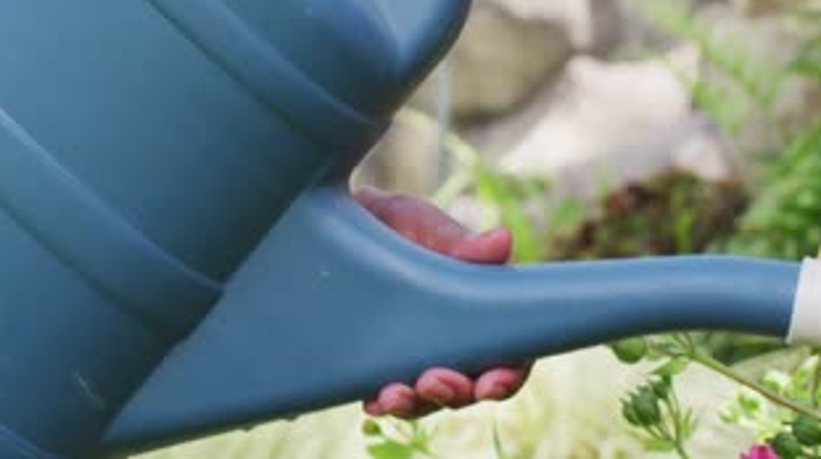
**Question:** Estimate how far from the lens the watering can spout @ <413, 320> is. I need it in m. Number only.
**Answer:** 1.54

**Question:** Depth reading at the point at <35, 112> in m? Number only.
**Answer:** 1.54

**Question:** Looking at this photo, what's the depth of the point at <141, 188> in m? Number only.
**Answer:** 1.54

